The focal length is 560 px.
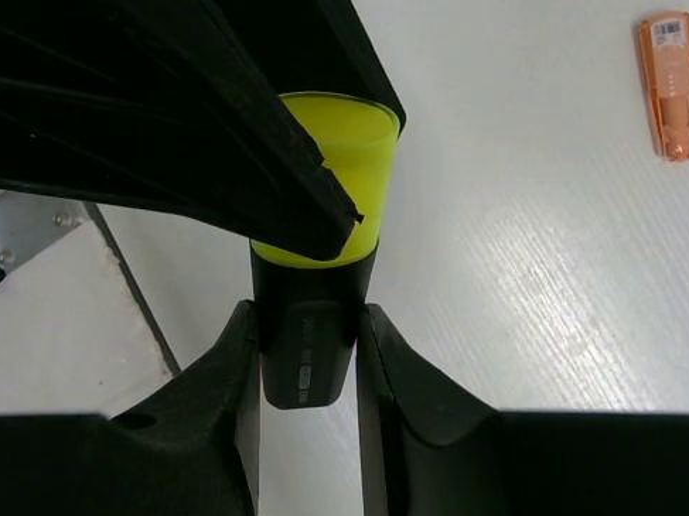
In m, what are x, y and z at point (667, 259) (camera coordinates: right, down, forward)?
(0.191, 0.001, 0.336)

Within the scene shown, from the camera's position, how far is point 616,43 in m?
0.330

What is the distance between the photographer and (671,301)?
33.7cm

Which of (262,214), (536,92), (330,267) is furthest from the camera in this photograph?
(536,92)

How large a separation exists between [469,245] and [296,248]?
273 millimetres

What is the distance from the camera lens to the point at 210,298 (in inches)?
15.55

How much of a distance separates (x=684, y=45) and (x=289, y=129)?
0.323 metres

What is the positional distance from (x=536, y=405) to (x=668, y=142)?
17.6 cm

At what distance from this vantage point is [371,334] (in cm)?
11.8

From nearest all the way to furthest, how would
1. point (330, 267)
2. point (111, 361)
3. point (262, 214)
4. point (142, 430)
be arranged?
point (142, 430) → point (262, 214) → point (330, 267) → point (111, 361)

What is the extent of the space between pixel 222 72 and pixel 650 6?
344 mm

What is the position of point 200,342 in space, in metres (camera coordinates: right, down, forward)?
(-0.104, 0.061, 0.399)

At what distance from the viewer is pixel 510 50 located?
34.2cm

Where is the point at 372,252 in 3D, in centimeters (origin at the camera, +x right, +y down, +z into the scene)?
(0.6, -0.1, 12.4)

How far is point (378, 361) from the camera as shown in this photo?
0.102 meters

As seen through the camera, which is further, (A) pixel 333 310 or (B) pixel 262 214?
(A) pixel 333 310

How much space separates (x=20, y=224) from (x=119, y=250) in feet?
0.262

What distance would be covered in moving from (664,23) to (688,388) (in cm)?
21.3

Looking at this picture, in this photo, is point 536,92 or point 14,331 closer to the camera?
point 536,92

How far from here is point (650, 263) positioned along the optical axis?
338 mm

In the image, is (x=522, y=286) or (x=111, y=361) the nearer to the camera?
(x=522, y=286)

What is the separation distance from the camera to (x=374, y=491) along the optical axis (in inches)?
4.00

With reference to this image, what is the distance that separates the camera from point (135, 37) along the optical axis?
6.8 centimetres
